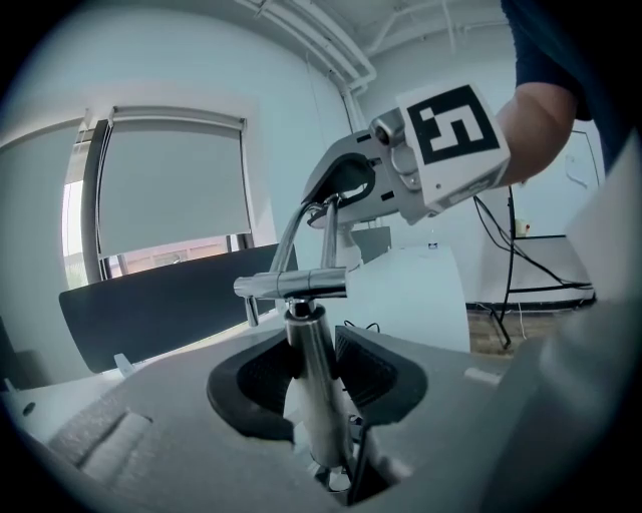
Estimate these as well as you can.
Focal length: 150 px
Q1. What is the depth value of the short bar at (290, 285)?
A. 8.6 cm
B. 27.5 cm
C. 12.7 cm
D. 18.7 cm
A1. A.

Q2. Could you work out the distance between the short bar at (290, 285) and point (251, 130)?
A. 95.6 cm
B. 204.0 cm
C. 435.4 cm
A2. A.

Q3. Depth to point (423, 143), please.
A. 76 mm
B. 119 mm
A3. A.

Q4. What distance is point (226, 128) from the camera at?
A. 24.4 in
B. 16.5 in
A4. A.

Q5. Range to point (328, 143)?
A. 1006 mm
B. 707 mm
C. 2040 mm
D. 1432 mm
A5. A.

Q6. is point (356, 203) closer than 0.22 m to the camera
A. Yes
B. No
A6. A.

